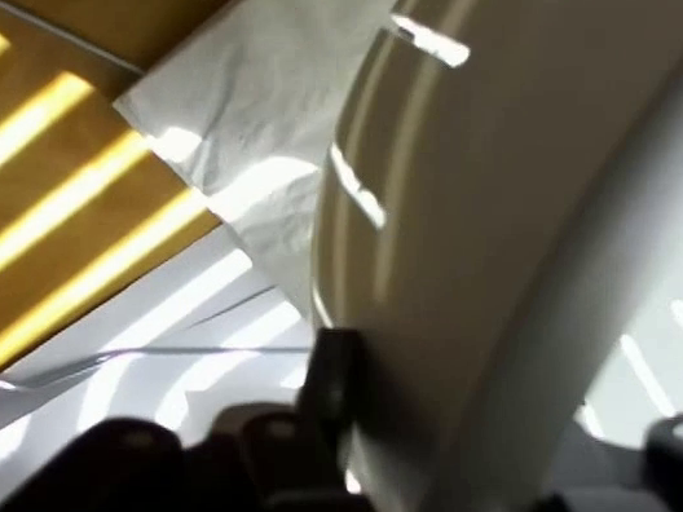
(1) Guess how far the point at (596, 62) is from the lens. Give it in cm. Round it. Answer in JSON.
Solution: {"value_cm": 11}
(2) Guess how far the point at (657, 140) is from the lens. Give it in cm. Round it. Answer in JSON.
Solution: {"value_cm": 9}
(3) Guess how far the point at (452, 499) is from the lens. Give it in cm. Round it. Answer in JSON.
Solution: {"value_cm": 11}
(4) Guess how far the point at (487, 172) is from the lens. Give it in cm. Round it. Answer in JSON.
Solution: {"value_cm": 12}
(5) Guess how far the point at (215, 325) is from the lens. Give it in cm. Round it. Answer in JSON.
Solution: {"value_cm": 34}
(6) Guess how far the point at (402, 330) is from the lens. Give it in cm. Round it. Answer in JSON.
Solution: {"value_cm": 13}
